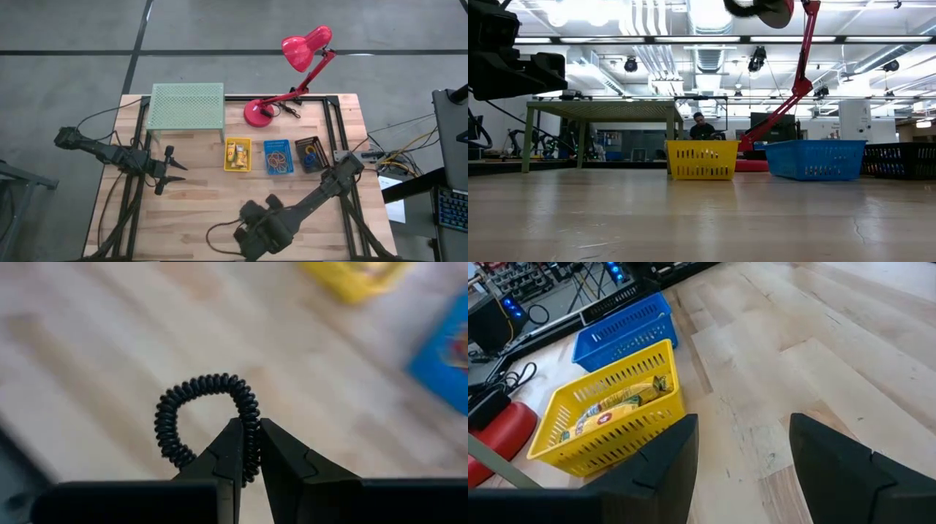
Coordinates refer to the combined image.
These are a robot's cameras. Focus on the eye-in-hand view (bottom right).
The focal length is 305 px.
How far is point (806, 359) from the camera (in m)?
0.326
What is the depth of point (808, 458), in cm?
8.9
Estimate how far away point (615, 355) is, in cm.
42.3
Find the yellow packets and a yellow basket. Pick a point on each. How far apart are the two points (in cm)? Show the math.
Yellow packets: at (618, 402), depth ≈ 31.7 cm
Yellow basket: at (611, 429), depth ≈ 27.8 cm
Gap in the image plane ≈ 2.2 cm
Depth gap = 31.7 - 27.8 = 3.9 cm
Straight-line distance = √(gap in the image plane² + depth gap²) = √(2.2² + 3.9²) = 4.5 cm
